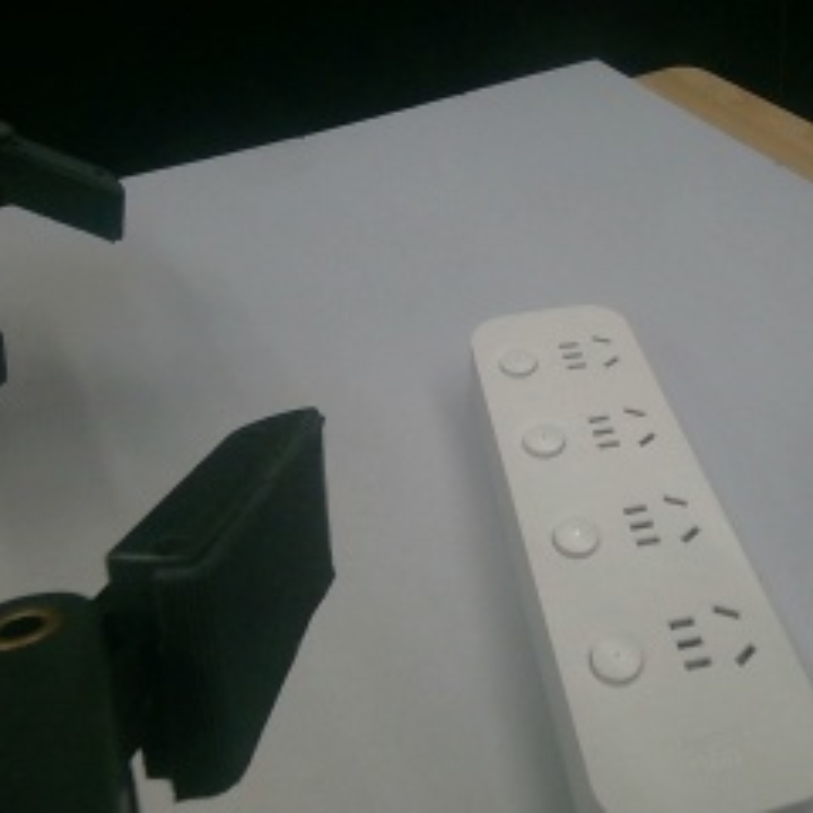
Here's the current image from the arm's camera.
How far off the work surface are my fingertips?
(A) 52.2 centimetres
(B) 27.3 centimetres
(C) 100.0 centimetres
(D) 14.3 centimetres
D
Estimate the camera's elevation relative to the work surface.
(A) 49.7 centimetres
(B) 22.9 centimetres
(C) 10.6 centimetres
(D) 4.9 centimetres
B
